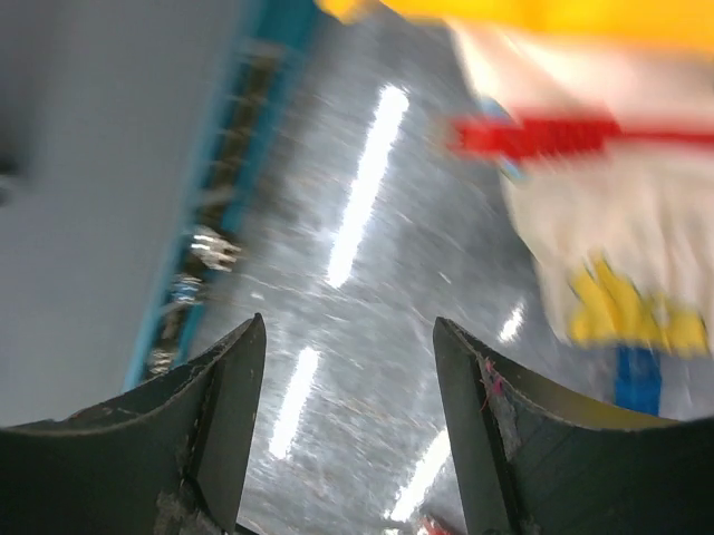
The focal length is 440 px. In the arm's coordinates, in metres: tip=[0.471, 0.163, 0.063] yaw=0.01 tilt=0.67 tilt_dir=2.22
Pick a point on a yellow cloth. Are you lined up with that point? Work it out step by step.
Yellow cloth: pixel (681, 25)
Spot straight below the gripper: (398, 280)
Offset right in the picture ≈ 0.078 m
Offset up in the picture ≈ 0.089 m
Picture right, in the arm's axes = (cos(yaw), sin(yaw)) = (cos(0.01), sin(0.01)) = (1.000, 0.010)
Picture up, in the arm's axes = (-sin(yaw), cos(yaw)) = (-0.010, 1.000)
Move = offset right * picture right + offset up * picture up = 0.078 * (1.000, 0.010) + 0.089 * (-0.010, 1.000) = (0.077, 0.090) m
New position = tip + move = (0.471, 0.163) + (0.077, 0.090) = (0.548, 0.253) m
Distance to move = sqrt(0.077^2 + 0.090^2) = 0.118 m
Lined up (within 0.02 m)? 0.118 >= 0.02, so no
